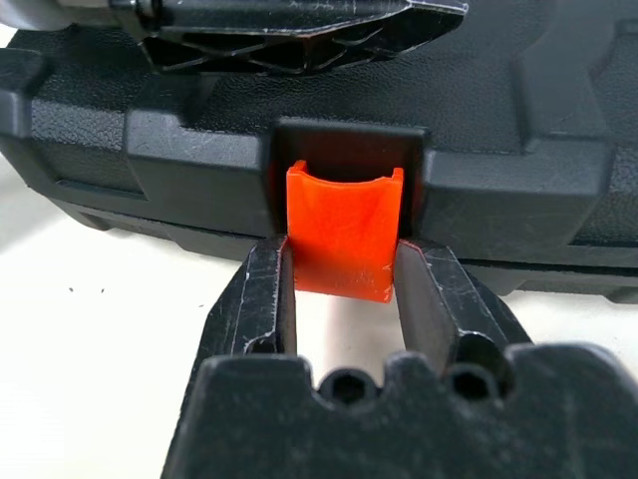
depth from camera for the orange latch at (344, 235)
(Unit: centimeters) 10.3 centimeters from the camera.
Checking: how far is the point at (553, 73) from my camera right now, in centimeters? Looks like 9.9 centimeters.
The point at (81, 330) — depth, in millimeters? 138 millimeters from the camera.
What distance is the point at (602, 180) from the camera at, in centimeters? 8.6 centimeters.
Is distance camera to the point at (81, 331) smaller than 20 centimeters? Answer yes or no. yes
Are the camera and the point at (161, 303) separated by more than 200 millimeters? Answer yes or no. no
